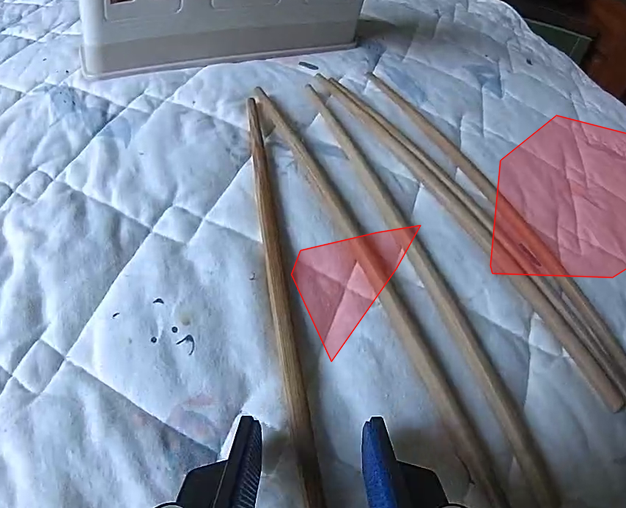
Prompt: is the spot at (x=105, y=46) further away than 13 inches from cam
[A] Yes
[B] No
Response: B

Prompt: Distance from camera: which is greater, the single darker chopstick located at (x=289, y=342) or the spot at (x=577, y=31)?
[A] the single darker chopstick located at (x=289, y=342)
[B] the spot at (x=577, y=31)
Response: B

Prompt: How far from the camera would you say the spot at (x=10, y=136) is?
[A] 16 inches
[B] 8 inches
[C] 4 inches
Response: B

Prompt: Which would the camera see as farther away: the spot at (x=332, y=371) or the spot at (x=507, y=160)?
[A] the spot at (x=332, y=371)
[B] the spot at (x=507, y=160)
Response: B

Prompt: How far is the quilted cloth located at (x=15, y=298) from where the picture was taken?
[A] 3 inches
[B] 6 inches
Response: B

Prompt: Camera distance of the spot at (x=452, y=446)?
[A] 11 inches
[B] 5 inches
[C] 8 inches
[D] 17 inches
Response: B

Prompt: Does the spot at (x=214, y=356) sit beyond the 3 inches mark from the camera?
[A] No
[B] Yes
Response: B

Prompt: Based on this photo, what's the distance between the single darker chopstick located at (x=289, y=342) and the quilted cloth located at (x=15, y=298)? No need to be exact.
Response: 4 inches

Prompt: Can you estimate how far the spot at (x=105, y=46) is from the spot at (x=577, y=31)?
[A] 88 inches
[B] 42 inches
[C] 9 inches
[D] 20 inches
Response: B

